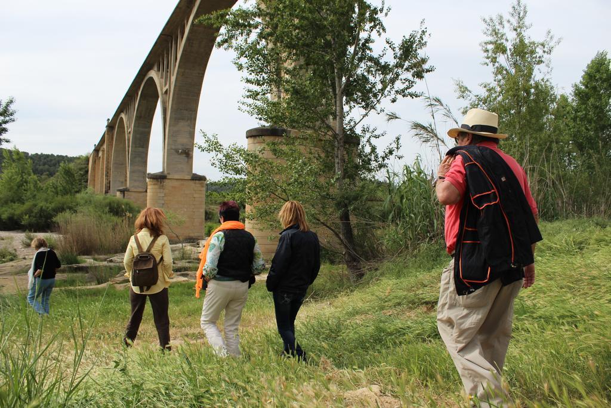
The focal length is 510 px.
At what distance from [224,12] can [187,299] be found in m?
5.43

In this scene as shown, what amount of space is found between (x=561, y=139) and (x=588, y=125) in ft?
7.43

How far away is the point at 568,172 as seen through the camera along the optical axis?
10.0 metres

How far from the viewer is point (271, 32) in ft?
30.7

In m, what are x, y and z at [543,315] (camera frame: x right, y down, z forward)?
(1.81, 0.85, 3.88)

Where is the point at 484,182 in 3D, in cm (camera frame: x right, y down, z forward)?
(89, -11, 253)

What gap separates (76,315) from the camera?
702 cm

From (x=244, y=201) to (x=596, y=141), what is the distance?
385 inches

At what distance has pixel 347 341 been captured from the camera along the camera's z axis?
4309mm

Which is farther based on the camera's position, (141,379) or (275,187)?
(275,187)

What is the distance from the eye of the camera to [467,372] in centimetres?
247

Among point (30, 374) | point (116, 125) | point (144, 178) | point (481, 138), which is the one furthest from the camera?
point (116, 125)

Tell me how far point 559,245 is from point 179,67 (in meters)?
21.5

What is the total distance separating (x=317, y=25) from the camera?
9.30 metres

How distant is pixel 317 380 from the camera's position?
2869mm

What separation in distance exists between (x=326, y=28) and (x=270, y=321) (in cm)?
559

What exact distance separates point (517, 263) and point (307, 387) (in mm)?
1208

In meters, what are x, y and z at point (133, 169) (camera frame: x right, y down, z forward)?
(-13.38, -2.65, 39.78)

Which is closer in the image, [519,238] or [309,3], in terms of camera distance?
[519,238]

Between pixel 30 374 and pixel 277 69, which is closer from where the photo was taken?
pixel 30 374

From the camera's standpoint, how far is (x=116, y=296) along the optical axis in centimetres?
946

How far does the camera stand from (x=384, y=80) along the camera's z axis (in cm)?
999

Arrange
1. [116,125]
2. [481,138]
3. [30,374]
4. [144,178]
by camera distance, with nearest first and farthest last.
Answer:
[30,374]
[481,138]
[144,178]
[116,125]
